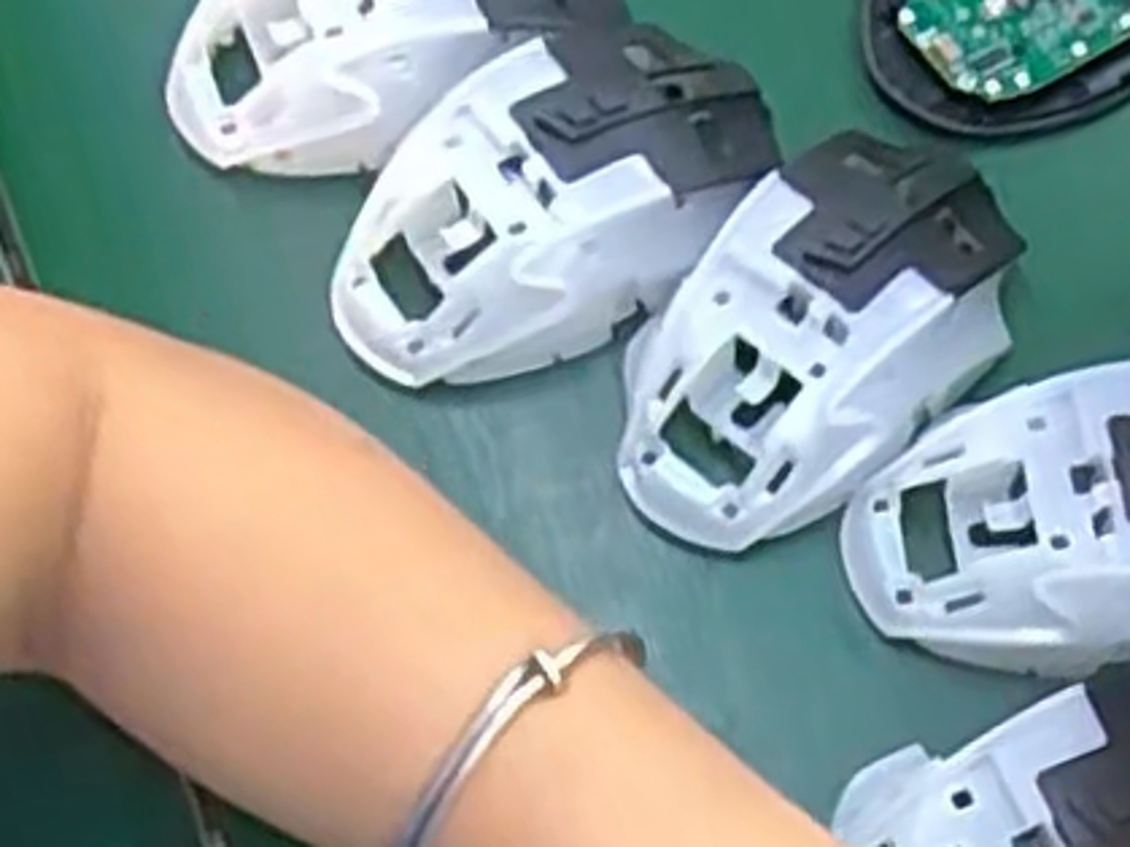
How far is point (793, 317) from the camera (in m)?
0.376
